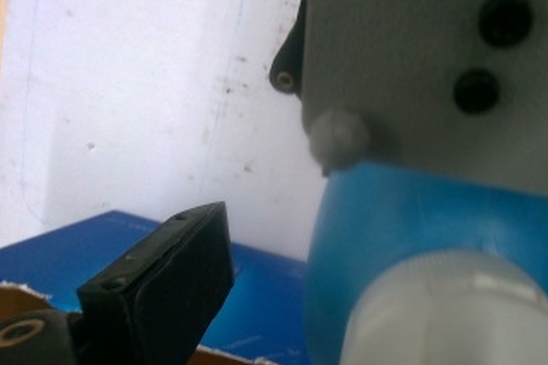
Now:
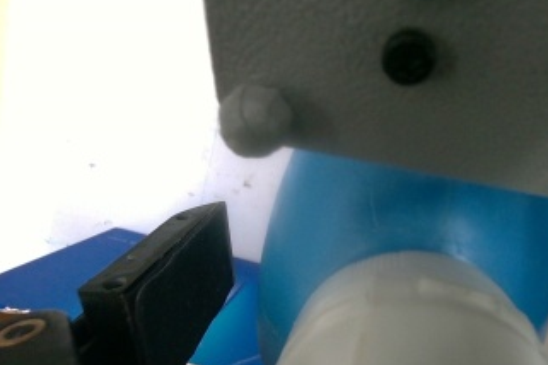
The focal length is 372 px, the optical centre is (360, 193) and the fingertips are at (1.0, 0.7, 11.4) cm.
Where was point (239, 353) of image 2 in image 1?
[240, 335]
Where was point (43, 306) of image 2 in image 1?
[40, 284]
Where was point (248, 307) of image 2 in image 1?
[249, 291]
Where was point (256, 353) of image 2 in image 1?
[257, 334]
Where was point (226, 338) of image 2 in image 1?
[226, 320]
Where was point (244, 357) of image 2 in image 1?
[243, 337]
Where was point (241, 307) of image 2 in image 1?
[242, 291]
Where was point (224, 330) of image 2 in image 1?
[224, 312]
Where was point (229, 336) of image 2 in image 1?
[230, 318]
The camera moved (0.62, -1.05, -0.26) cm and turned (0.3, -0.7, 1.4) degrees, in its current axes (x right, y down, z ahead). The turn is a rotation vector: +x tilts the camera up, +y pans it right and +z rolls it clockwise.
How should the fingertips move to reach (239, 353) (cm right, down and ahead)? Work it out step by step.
In image 1: (240, 335)
Lens distortion: small, but the point shifts too little to triangulate reliably
Depth by eye ≈ 25.1 cm
Right of the camera = (x − centre x) × depth / focal length = (239 − 360) × 25.1 / 372 = -8.2 cm
Down from the camera = (y − centre y) × depth / focal length = (353 − 193) × 25.1 / 372 = 10.8 cm
From the fingertips = (right, down, depth) − fingertips = (-8.2, 10.8, 25.1) − (1.0, 0.7, 11.4) = (-9.2, 10.1, 13.7) cm
Would closing now pinch that exact spot? no
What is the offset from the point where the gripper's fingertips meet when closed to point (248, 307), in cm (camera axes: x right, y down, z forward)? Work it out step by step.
In image 1: (249, 291)
Lens distortion: small
Without the rotation = (249, 291) rotated by (-0.3, 0.7, -1.4) degrees = (256, 295)
Shift in y = 295 − 307 = -12 px
Pixels from centre = 295 − 193 = 102 px
Depth = (focal length × move down − pixels from centre × move ahead) / shift = (372 × (-1.05) − 102 × (-0.26)) / (-12) = (-390.6 − (-26.52)) / (-12) = -364.08 / (-12) = 30.3 cm
Right of the camera = (x − centre x) × depth / focal length = (248 − 360) × 30.3 / 372 = -9.1 cm
Down from the camera = (y − centre y) × depth / focal length = (307 − 193) × 30.3 / 372 = 9.3 cm
From the fingertips = (right, down, depth) − fingertips = (-9.1, 9.3, 30.3) − (1.0, 0.7, 11.4) = (-10.1, 8.6, 18.9) cm
Would closing now pinch that exact spot? no
